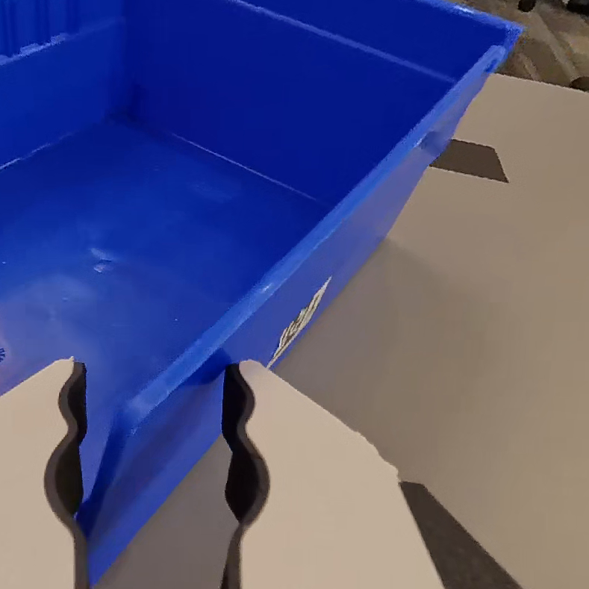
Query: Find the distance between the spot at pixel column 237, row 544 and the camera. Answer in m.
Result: About 0.076 m
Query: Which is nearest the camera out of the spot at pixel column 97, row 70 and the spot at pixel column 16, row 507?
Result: The spot at pixel column 16, row 507
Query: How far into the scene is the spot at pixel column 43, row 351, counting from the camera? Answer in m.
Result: About 0.224 m
